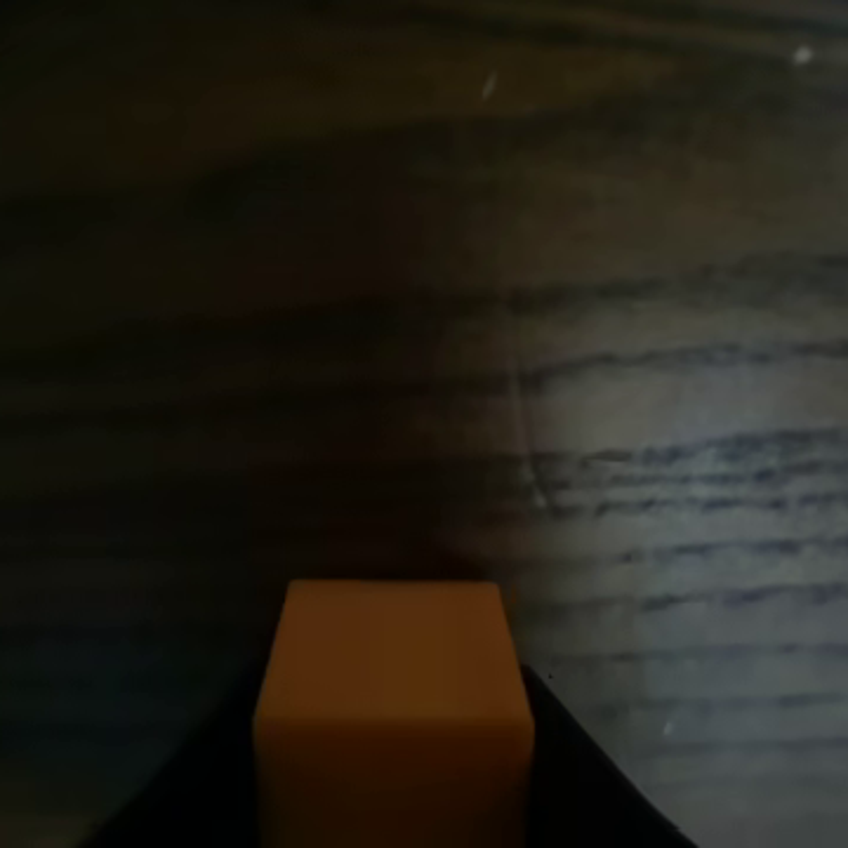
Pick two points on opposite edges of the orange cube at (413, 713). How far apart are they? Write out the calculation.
True size ≈ 2.6 cm
Endpoints: (257, 713), (528, 713)
Size in the image = 528 - 257 = 271 px
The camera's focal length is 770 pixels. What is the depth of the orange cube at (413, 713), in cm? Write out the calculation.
Distance = focal length × true size / size in the image = 770 × 2.6 / 271 = 7.4 cm
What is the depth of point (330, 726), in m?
0.072
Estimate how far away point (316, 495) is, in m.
0.091
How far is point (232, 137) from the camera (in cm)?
8.0
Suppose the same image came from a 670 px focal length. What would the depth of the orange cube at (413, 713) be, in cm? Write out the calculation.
Distance = focal length × true size / size in the image = 670 × 2.6 / 271 = 6.4 cm
